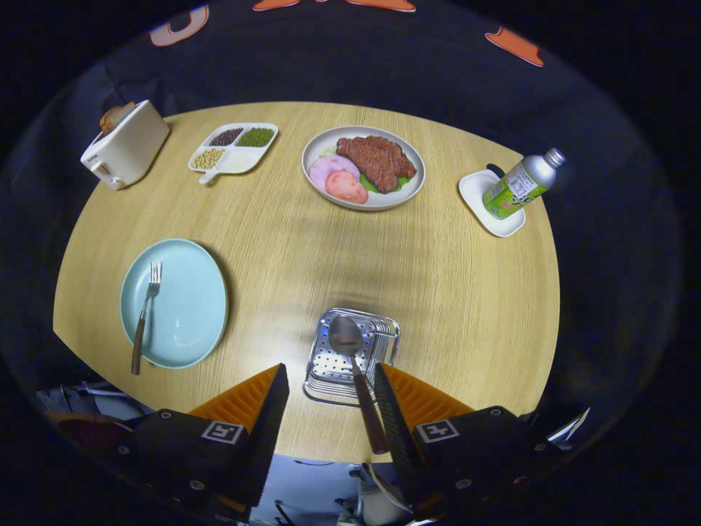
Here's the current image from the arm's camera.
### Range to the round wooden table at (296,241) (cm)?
The depth is 33.1 cm.

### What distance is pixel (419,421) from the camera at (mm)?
Maybe 75 mm.

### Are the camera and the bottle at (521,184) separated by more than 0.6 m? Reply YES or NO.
NO

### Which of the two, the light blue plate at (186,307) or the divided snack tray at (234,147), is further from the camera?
The divided snack tray is deeper.

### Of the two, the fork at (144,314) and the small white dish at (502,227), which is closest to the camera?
The nearer one is the fork.

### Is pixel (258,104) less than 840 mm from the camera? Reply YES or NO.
YES

